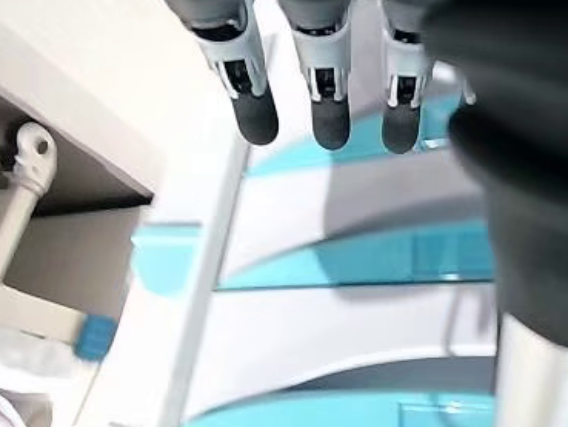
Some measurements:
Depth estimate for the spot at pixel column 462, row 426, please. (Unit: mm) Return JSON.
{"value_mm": 220}
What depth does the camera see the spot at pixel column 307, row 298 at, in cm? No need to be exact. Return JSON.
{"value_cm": 33}
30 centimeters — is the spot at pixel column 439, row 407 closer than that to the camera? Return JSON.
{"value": true}
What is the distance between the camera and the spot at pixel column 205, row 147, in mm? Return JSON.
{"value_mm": 636}
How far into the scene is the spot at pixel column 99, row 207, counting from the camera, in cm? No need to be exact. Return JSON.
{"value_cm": 162}
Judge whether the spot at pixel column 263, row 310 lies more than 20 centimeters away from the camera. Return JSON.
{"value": true}
